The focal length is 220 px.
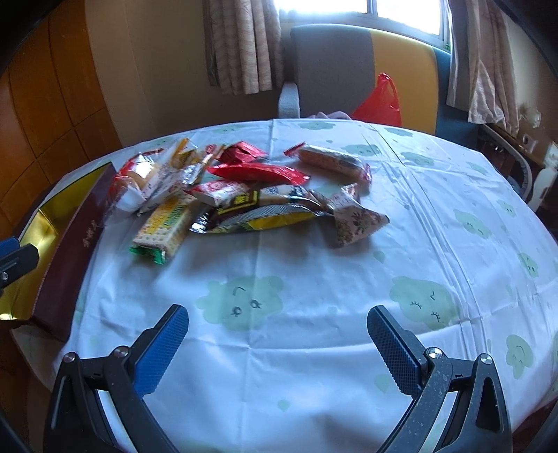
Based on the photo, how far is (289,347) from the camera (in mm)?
130

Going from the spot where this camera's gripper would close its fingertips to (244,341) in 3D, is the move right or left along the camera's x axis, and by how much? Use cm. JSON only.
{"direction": "left", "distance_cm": 2.4}

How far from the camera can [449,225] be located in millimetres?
190

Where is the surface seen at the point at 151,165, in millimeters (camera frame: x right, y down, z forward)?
(-154, -96, 217)

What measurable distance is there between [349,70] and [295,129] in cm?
73.5

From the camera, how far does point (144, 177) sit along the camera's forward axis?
205 millimetres

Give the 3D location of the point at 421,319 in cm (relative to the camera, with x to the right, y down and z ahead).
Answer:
(11.0, 5.8, 13.0)

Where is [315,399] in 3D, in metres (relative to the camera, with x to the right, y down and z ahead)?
(0.023, 0.096, 0.105)

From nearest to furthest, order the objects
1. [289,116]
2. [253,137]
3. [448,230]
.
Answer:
[448,230] → [253,137] → [289,116]

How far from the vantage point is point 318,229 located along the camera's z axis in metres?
0.20

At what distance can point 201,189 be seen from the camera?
0.671ft

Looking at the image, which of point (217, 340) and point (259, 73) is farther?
point (259, 73)

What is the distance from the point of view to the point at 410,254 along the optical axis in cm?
17.1

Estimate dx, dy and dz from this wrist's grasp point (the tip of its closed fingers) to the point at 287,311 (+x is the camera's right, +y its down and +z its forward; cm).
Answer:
(0.6, 1.2, 1.9)

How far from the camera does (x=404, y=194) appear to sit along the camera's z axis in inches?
8.97

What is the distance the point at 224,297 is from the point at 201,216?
0.08m

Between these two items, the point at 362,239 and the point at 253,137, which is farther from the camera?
the point at 253,137

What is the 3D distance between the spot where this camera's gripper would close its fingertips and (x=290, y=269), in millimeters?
47

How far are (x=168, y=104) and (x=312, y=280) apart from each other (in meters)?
1.56

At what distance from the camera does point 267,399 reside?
0.11m

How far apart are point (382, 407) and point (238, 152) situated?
321 millimetres

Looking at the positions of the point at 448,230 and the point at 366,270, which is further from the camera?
the point at 448,230

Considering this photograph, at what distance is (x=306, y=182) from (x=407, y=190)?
5.21 inches

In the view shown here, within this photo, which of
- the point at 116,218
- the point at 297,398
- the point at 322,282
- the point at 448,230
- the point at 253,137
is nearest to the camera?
the point at 297,398

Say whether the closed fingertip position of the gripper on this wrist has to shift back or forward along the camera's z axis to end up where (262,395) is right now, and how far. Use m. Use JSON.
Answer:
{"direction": "back", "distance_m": 0.020}

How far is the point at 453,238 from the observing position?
0.584 ft
